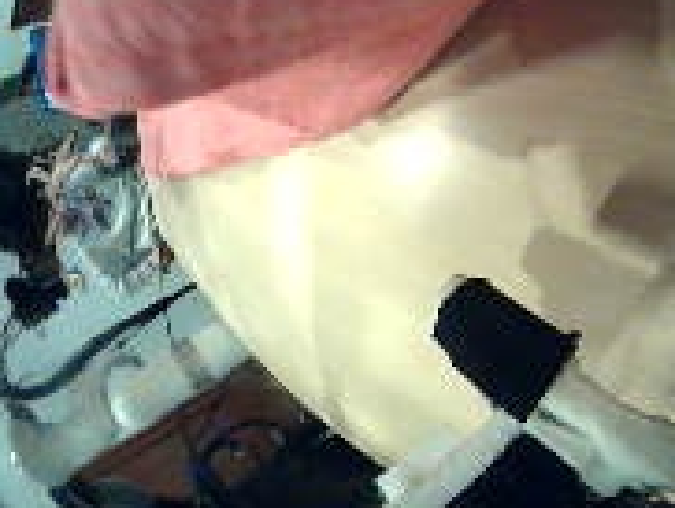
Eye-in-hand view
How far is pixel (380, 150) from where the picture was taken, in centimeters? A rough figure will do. 13
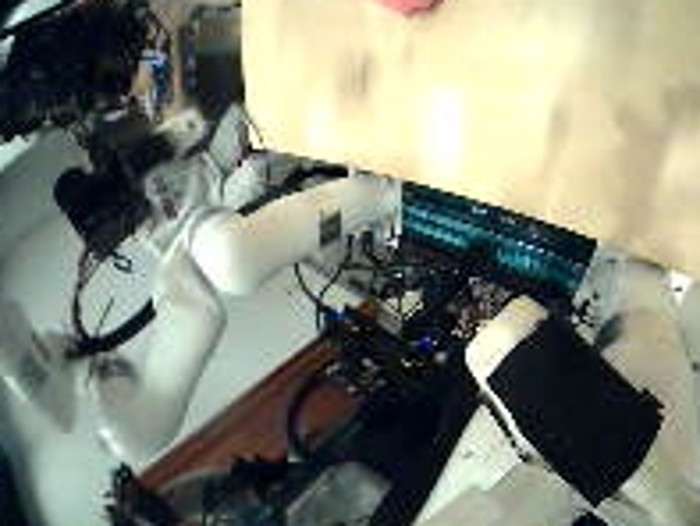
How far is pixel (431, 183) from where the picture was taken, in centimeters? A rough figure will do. 35
